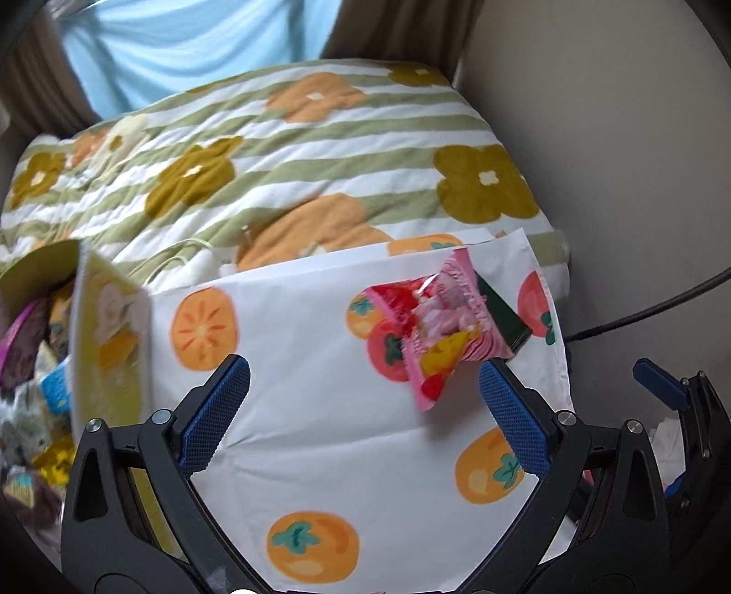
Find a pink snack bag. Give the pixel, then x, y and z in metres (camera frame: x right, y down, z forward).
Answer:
(441, 329), at (0.058, 0.036, 0.208)

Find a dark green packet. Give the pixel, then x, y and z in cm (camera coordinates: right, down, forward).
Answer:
(505, 315), at (14.3, 3.4, 26.1)

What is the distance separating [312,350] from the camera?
0.256 meters

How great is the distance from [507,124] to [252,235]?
0.812 m

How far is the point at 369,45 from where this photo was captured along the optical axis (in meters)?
0.816

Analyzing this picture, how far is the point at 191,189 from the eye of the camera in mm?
543

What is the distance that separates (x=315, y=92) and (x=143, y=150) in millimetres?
590

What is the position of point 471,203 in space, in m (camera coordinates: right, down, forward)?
(0.228, -0.171, 0.561)

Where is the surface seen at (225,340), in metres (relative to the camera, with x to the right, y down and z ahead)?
(-0.138, 0.057, 0.247)

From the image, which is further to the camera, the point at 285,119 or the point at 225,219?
the point at 285,119

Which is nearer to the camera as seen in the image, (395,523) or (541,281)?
(395,523)

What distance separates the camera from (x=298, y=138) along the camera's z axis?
632mm

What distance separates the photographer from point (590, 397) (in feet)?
1.793

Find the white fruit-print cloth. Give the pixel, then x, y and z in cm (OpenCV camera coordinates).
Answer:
(320, 411), at (-4.1, 11.6, 23.1)

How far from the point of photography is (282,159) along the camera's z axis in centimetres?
60.1

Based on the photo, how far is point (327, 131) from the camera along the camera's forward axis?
64.6 centimetres

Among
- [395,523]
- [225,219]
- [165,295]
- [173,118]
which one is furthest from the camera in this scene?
[173,118]

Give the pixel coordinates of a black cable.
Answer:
(649, 311)

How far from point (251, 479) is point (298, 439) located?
0.063 metres

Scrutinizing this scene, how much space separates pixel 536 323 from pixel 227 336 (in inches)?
12.53

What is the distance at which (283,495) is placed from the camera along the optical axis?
189 millimetres

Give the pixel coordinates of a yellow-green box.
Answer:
[108, 338]

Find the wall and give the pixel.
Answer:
(617, 137)
